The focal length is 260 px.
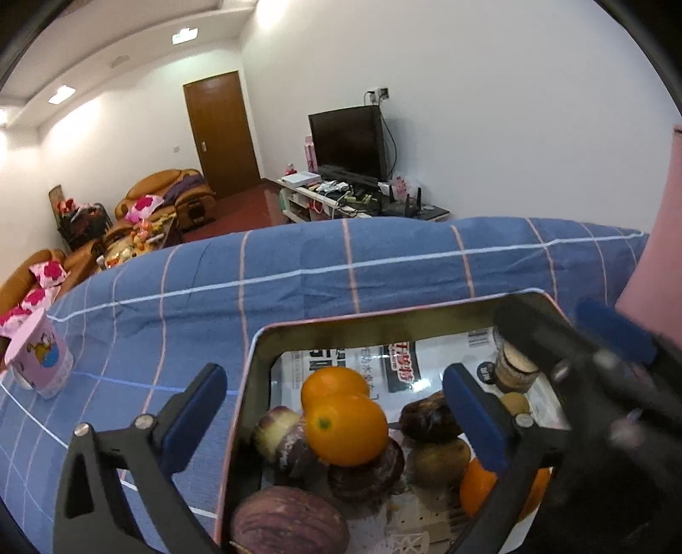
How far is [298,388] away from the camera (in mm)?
159

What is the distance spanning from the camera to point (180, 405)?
0.227ft

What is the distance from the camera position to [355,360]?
0.551 feet

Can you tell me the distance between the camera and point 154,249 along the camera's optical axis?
4.402ft

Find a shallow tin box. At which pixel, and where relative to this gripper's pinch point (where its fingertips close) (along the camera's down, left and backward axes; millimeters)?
(384, 314), offset (-21, -30, -21)

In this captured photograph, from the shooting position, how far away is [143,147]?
262.6 cm

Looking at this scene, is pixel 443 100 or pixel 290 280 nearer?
pixel 290 280

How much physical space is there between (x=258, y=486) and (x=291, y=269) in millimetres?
153

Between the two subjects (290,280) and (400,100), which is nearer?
(290,280)

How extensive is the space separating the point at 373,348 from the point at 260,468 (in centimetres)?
10.5

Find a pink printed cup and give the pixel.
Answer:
(39, 358)

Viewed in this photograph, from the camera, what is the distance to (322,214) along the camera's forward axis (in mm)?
1707

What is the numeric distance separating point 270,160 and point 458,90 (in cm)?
315.0

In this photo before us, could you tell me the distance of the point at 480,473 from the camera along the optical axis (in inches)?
3.14

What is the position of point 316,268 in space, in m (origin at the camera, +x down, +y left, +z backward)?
(-0.017, 0.013, -0.196)

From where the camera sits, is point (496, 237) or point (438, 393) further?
point (496, 237)

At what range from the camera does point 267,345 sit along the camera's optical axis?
157 millimetres

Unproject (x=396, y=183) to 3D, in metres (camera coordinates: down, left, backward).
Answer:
(-0.564, -0.326, -1.252)

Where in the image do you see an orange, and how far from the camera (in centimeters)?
(346,428), 9.0 centimeters

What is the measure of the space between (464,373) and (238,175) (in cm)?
436.3
